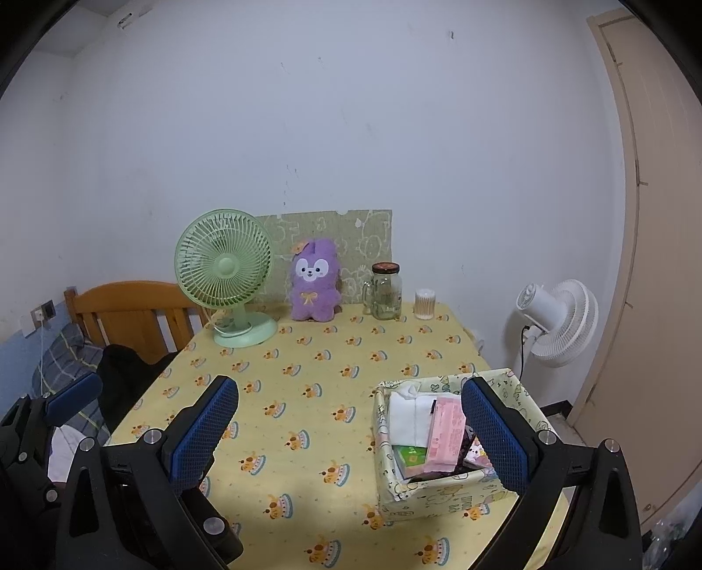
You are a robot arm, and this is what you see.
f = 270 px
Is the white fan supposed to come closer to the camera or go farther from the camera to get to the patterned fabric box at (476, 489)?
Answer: closer
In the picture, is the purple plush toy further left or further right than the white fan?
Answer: left
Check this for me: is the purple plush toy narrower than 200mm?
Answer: yes
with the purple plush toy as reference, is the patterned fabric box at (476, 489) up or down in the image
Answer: down
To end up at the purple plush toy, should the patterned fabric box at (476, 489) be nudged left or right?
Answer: left
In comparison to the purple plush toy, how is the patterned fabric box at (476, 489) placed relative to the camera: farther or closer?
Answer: closer
